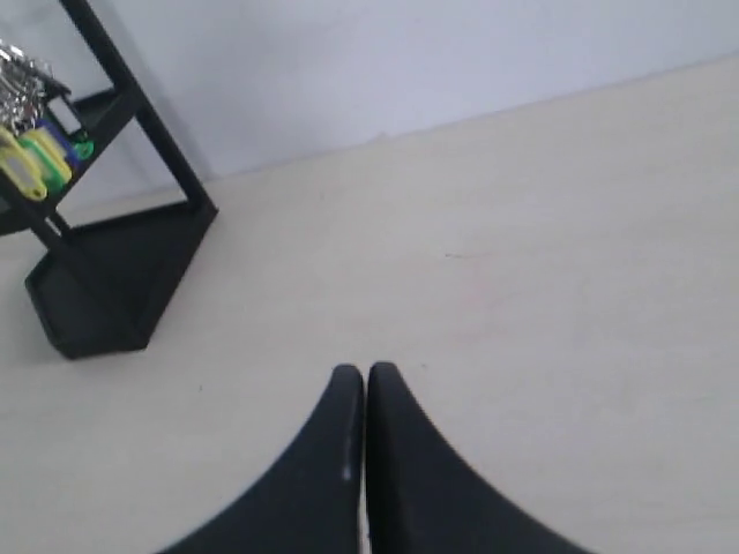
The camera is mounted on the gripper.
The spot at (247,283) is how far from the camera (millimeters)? 589 mm
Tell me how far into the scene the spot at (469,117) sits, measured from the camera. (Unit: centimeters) 67.3 cm
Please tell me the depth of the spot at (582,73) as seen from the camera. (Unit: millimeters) 619 mm
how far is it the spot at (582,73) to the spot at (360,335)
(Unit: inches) 15.1 in
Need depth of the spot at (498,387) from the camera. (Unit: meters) 0.387 m
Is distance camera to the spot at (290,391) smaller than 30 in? yes
